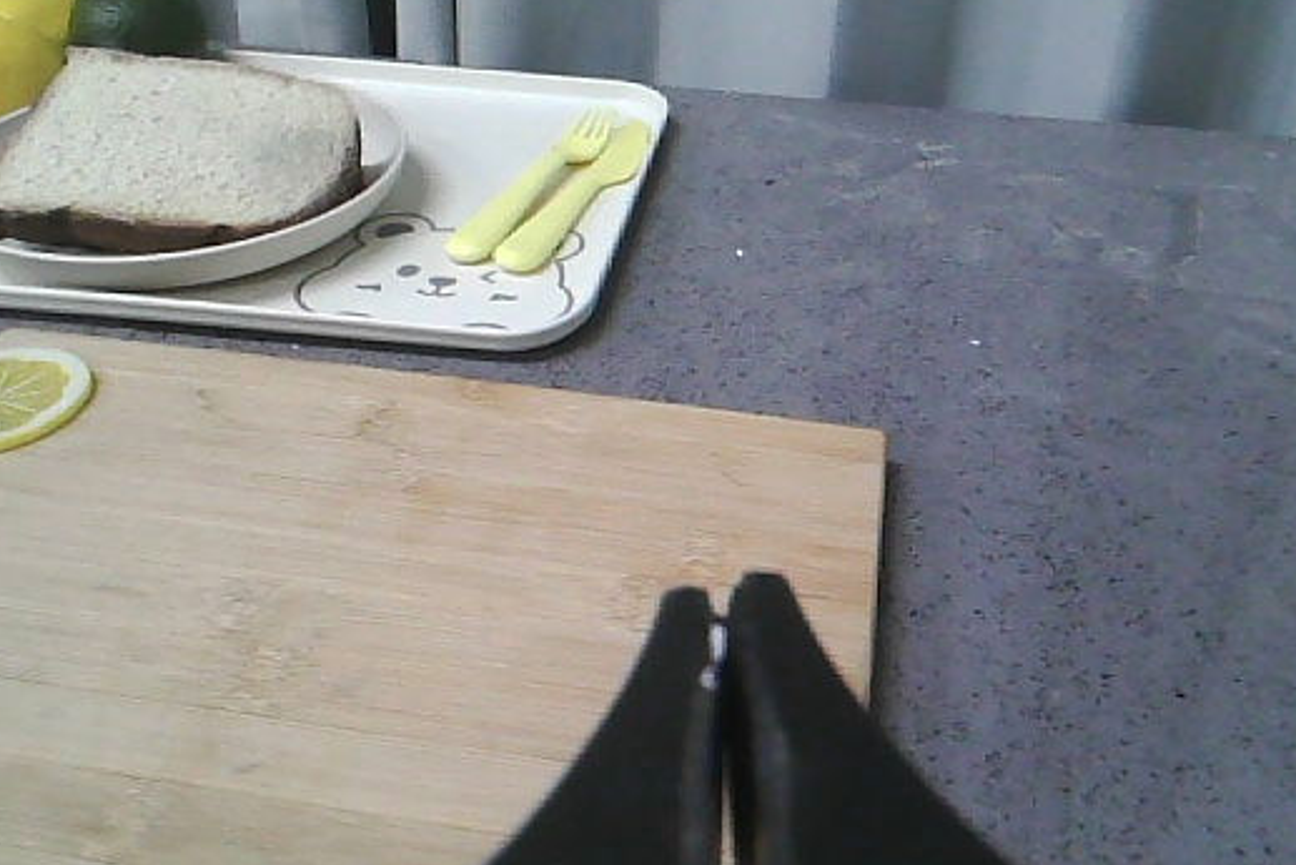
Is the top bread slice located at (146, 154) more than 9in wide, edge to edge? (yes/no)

No.

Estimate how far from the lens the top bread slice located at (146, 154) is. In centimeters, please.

About 51.6cm.

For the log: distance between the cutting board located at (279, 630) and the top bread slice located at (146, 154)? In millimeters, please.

About 262mm.

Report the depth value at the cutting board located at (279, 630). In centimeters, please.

About 34.1cm.

